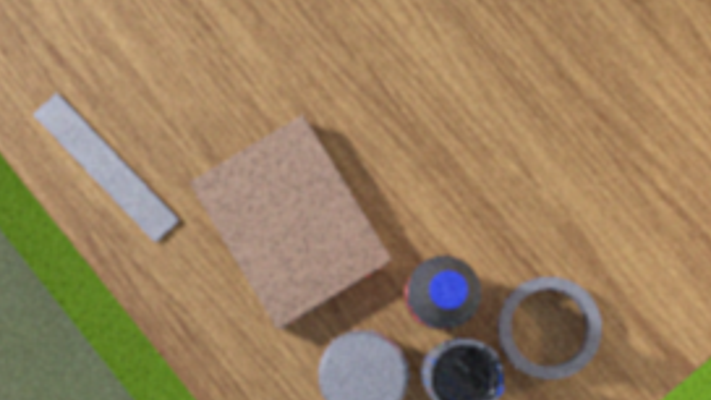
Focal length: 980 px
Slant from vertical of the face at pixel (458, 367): 90°
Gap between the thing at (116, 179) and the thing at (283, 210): 3 centimeters
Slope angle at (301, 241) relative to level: 0°
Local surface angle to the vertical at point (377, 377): 90°
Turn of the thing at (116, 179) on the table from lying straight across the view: 46°
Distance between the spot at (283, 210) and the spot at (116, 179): 17 centimeters
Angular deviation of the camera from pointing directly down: 8°
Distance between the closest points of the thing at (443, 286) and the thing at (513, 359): 3 centimeters
